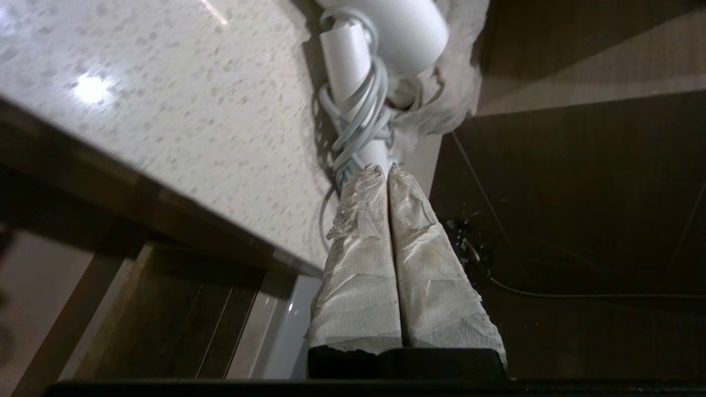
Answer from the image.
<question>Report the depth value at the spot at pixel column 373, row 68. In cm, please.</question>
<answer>28.5</answer>
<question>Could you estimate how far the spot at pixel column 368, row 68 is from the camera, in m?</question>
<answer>0.283</answer>
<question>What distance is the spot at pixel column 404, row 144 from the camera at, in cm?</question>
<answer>38.9</answer>
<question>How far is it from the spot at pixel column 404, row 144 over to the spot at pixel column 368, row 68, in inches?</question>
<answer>4.8</answer>
